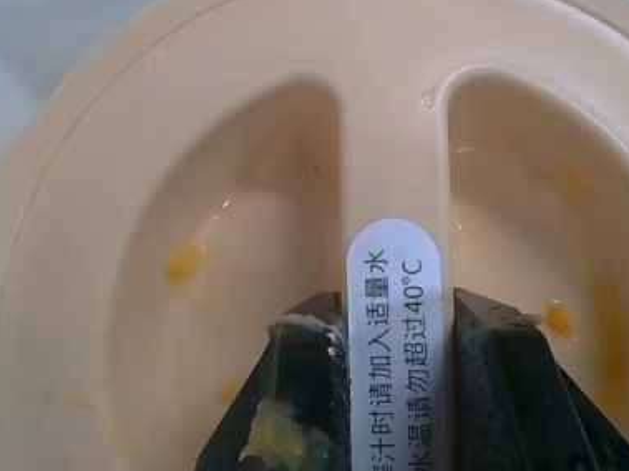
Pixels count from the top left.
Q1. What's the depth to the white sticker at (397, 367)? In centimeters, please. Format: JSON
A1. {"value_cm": 8.9}

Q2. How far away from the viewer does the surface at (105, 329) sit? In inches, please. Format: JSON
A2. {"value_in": 4.1}

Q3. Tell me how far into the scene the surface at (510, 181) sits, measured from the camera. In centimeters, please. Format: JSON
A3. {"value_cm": 11.9}

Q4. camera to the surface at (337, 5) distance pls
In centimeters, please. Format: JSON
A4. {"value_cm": 11.5}

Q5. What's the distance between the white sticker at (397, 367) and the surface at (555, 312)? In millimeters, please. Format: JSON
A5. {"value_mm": 40}

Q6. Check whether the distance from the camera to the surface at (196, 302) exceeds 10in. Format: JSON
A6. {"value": false}

